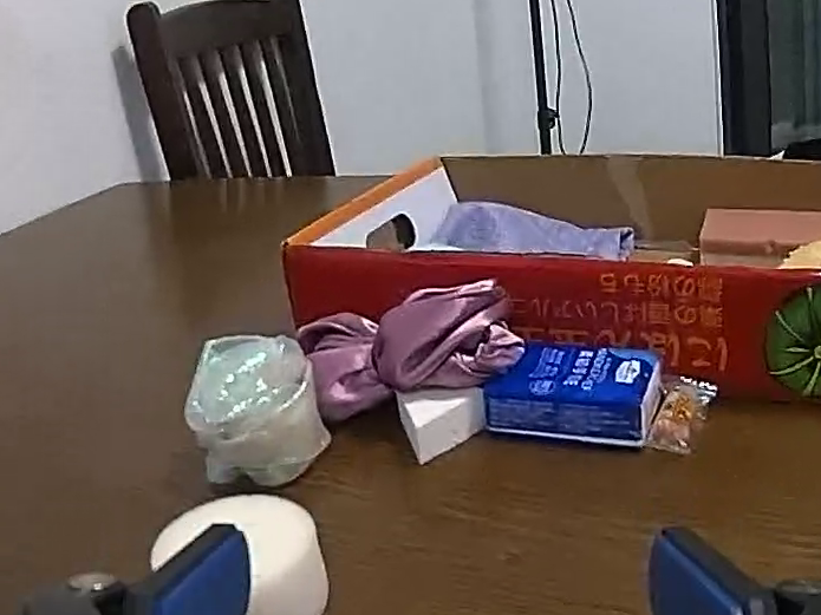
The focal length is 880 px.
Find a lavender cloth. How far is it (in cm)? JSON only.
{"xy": [528, 230], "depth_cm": 59.1}
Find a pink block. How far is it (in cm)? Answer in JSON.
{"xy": [770, 230], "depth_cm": 53.4}
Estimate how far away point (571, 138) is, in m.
2.056
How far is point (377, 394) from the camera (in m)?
0.417
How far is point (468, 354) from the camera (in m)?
0.397
